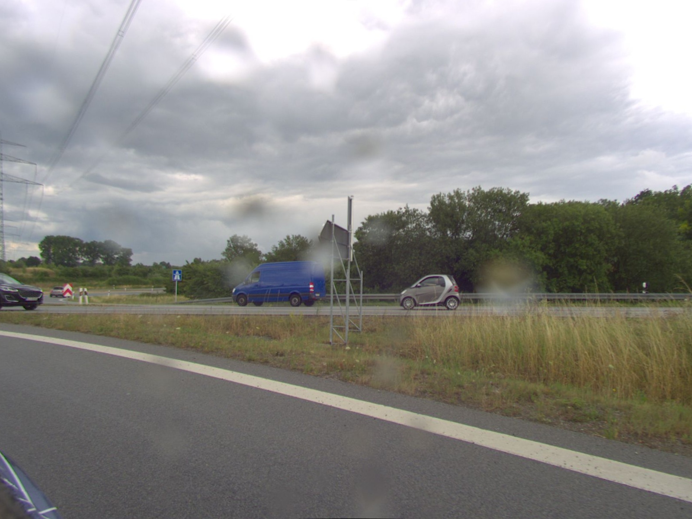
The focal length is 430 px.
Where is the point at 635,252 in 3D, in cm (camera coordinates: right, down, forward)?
(2340, -51, 3427)

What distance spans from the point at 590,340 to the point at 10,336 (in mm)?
11354

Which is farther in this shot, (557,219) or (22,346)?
(557,219)

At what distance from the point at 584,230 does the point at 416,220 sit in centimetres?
1404

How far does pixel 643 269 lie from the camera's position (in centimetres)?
3391

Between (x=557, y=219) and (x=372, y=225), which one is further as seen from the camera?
(x=372, y=225)

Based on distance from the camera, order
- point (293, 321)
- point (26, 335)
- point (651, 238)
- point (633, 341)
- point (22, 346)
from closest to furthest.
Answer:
point (633, 341) < point (22, 346) < point (26, 335) < point (293, 321) < point (651, 238)

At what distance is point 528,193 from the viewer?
120 ft

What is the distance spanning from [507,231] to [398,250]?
907cm

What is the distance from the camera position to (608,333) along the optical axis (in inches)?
311

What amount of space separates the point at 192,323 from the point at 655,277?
3629 cm

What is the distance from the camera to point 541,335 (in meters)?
7.58

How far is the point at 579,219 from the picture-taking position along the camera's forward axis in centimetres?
3393

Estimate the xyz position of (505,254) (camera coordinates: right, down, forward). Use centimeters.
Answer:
(1248, -35, 3333)

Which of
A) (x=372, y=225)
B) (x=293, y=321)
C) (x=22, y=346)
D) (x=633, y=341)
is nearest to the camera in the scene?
(x=633, y=341)

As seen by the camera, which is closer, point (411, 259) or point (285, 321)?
point (285, 321)

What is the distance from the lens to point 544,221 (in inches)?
1439

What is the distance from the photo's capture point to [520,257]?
33.4 m

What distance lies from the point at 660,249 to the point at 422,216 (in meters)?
19.5

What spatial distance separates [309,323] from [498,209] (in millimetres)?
28962

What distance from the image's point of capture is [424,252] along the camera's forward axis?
35.7 m

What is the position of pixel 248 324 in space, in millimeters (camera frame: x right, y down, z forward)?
(-2705, 1755, 12057)

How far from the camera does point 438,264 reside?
3620 cm
